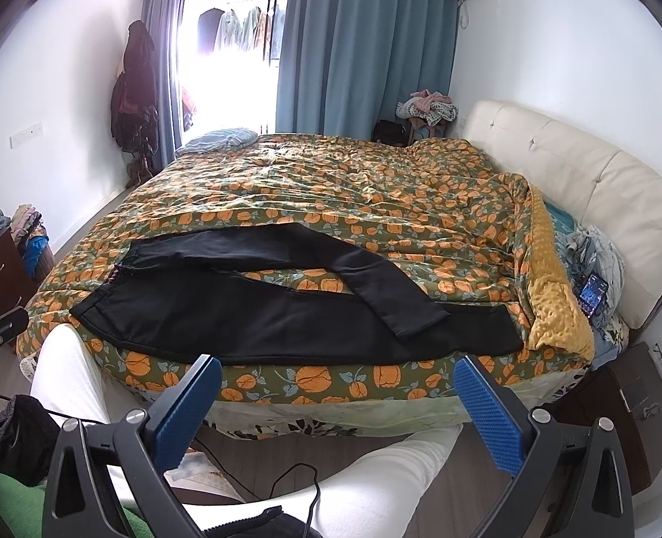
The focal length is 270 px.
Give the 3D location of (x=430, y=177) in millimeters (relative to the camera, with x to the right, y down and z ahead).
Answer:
(459, -428, 1169)

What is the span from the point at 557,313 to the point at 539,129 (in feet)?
3.304

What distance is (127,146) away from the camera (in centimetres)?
195.9

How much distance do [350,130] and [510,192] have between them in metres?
1.884

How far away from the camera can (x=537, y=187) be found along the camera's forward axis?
89.9cm

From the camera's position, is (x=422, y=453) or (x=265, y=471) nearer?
(x=422, y=453)

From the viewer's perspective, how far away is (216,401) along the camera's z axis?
0.407 metres

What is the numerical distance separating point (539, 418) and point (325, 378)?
1.253 ft

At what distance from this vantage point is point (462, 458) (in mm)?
614

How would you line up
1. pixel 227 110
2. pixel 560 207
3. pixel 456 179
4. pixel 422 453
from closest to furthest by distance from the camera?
pixel 422 453 < pixel 560 207 < pixel 456 179 < pixel 227 110

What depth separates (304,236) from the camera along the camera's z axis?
68.8 centimetres

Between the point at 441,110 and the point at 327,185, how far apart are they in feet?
5.784

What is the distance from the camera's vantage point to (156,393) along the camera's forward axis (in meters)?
0.387

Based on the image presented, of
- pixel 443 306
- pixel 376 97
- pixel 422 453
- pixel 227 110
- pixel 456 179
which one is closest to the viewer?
pixel 422 453

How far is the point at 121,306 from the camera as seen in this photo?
43.7 cm

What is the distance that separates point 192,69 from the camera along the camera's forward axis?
92.96 inches

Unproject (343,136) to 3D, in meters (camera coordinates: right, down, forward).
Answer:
(0.118, -1.266, 2.389)

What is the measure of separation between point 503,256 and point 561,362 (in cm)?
39.4

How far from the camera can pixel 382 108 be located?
2374mm

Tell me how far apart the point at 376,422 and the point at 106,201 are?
296.2 cm

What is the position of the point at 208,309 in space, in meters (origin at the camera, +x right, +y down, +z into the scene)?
(-0.233, 0.076, 0.477)

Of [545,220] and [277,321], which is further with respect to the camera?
[545,220]

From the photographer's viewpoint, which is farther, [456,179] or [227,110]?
[227,110]
